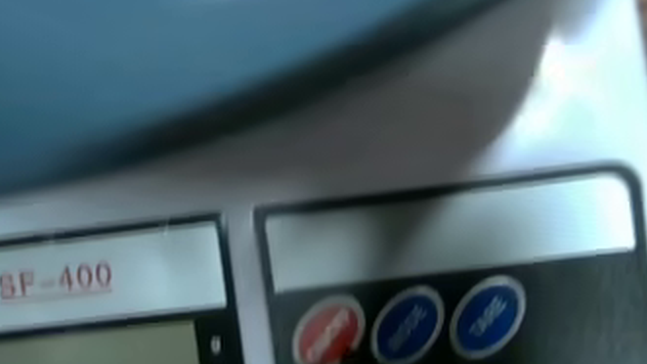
Question: Check whether the distance from the camera to point (520, 16) is below 6.1 centimeters.
Answer: No.

Question: Let me know the depth of point (485, 239). Use cm.
Answer: 11 centimeters, roughly.

Question: Tell me how far it is between point (290, 337) and point (305, 216). Use cm.
Answer: About 2 centimeters, straight-line.

Question: I want to know how far point (176, 243) is from the camera. Use cm.
Answer: Close to 12 centimeters.

